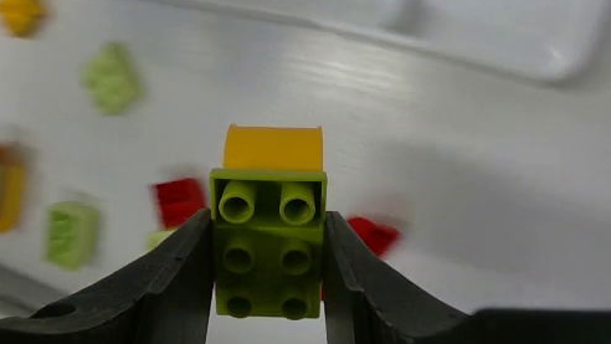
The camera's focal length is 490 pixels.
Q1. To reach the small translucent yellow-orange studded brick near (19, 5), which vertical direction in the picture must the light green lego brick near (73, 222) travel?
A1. Up

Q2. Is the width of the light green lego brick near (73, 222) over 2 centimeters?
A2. Yes

